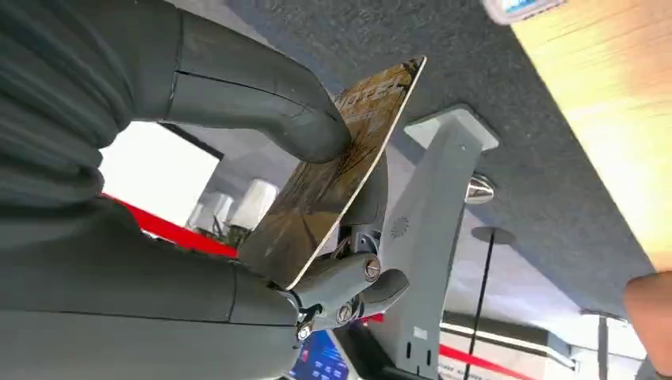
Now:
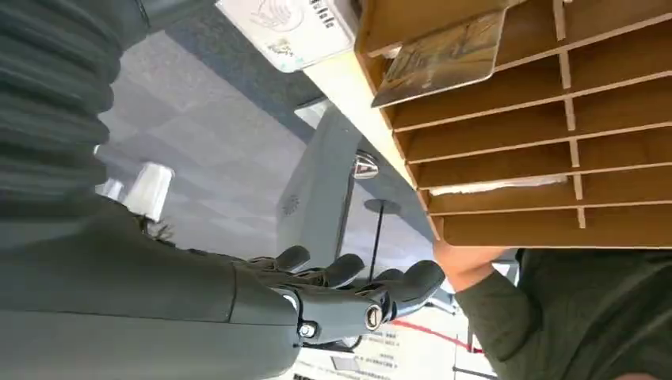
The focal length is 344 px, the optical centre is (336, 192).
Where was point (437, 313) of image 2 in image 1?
[552, 364]
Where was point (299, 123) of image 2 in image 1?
[409, 141]
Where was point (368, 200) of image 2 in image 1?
[476, 228]
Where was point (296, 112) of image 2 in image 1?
[406, 130]
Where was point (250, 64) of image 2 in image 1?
[362, 80]
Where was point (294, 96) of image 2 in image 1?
[405, 113]
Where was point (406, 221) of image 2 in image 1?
[520, 253]
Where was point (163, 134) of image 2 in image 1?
[272, 153]
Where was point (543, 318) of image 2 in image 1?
out of view
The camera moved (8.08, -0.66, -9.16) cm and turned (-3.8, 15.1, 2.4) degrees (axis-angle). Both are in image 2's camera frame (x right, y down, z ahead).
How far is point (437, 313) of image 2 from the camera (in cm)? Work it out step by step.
In image 1: (552, 364)
Lens distortion: small
Corrected for the turn = (552, 364) rotated by (3.8, -15.1, -2.4) degrees = (443, 313)
Shift in x = 443 - 437 = 6 px, too small to triangulate
Estimated depth: about 533.6 cm
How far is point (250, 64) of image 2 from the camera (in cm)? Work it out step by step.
In image 1: (362, 80)
Lens distortion: small
Corrected for the turn = (362, 80) rotated by (3.8, -15.1, -2.4) degrees = (265, 53)
Shift in x = 265 - 250 = 15 px
Pixels from centre = 265 - 336 = -71 px
Depth = (focal length * move right - pixels from centre * move ahead) / shift = (344 * 8.08 - (-71) * (-9.16)) / 15 = (2779.52 - 650.36) / 15 = 2129.16 / 15 = 141.9 cm
